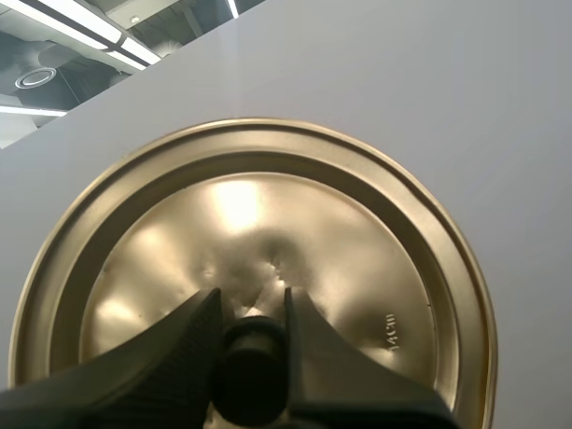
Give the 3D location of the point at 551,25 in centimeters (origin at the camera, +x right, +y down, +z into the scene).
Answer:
(19.3, -13.8, 25.7)

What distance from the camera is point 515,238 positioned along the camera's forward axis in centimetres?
24.0

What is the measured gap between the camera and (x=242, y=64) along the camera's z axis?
0.855ft

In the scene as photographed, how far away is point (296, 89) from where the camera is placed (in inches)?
10.12

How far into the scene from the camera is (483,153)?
9.76 inches

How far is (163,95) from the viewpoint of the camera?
257mm

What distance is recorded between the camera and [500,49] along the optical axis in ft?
0.842

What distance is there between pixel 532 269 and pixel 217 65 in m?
0.259

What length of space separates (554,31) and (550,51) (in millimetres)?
16

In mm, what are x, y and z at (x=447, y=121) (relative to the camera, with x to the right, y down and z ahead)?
(114, -66, 251)

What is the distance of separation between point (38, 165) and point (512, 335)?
1.121ft

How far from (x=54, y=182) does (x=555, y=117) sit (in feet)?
1.157

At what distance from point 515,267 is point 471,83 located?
132mm

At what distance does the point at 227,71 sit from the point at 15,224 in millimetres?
180

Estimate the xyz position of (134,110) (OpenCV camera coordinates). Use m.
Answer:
(-0.107, -0.074, 0.256)

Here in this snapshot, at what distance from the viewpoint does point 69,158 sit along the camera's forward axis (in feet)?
0.829

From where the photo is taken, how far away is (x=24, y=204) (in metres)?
0.249

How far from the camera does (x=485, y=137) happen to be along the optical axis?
9.81 inches
